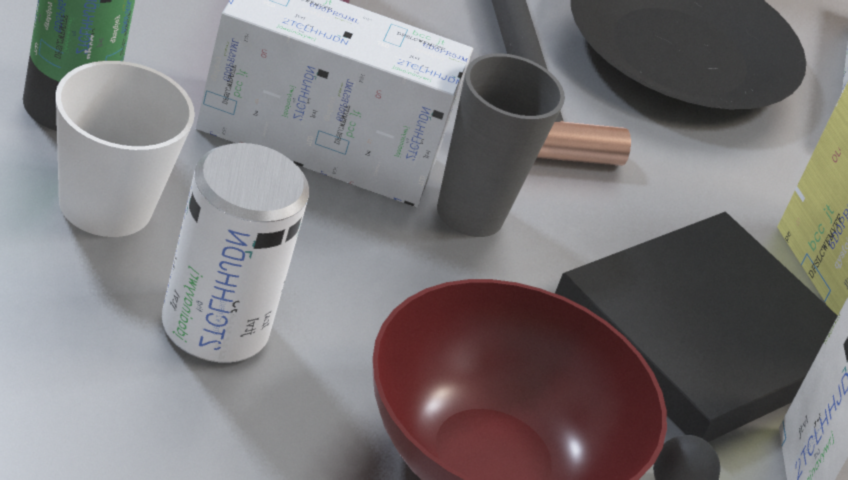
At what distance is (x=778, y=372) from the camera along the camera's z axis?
1.313 meters

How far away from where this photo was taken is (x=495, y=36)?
5.102 feet

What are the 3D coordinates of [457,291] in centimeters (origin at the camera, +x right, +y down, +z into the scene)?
(2.0, 3.1, 124.3)

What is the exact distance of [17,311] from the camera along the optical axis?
1221mm

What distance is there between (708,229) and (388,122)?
9.22 inches

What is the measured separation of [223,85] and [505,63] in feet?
0.608

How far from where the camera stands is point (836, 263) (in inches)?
55.18

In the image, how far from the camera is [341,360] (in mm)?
1258

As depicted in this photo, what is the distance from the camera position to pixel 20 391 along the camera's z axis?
117.5 cm

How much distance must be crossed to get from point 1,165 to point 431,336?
0.982 feet

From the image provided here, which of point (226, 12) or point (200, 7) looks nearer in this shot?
point (226, 12)

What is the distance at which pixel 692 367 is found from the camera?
1.296 m

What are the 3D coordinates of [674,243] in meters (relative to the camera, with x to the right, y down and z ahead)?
(0.167, 0.002, 1.384)

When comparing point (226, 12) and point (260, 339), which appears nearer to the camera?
point (260, 339)

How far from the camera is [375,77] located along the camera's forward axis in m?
1.326

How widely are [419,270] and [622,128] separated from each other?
0.216m

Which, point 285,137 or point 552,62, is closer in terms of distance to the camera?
point 285,137

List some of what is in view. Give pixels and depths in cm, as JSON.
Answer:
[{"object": "can", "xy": [234, 251], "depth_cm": 116.8}]
